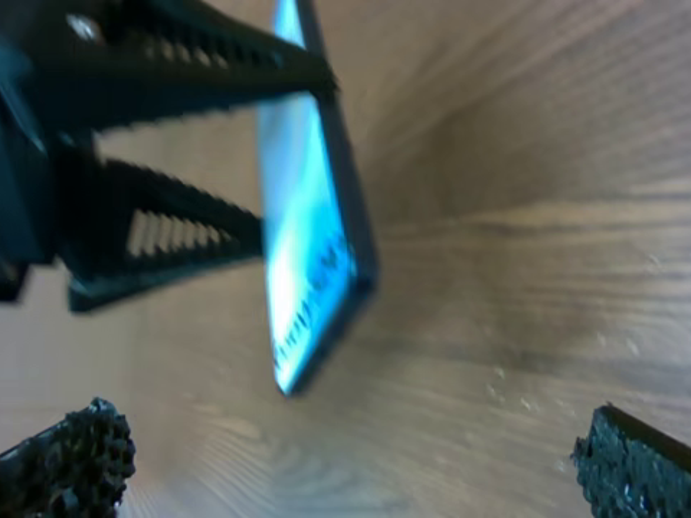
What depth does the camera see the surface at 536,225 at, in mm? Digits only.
228
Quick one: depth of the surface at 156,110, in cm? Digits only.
11.5
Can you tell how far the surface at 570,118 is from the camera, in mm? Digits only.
222
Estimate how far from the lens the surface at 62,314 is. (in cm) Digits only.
74.6
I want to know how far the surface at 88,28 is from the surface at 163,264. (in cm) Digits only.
9.0
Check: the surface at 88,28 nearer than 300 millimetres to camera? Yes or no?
Yes.
